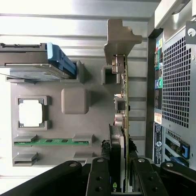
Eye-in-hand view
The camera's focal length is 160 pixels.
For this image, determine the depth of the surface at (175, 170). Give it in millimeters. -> Somewhere near 91 mm.
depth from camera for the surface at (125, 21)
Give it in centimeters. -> About 31.7 cm.
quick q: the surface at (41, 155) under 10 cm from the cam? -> no
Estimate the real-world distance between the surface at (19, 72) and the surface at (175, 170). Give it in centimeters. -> Around 21.3 cm, point to point.
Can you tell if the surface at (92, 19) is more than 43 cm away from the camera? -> no
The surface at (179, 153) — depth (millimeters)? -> 197 mm, roughly.
